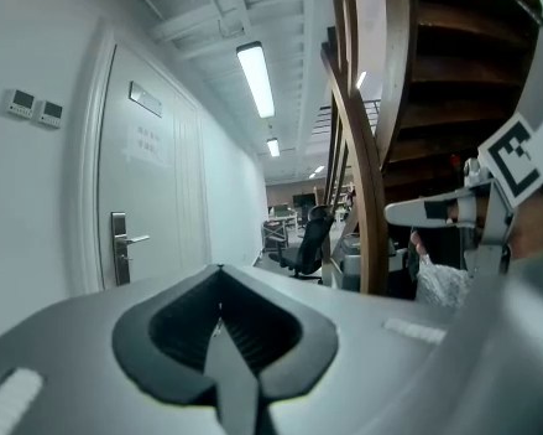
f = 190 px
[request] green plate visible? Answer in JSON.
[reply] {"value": false}
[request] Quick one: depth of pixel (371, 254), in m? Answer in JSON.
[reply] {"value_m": 1.28}
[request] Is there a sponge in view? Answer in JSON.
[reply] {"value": false}
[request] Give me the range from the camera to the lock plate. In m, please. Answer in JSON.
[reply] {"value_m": 0.61}
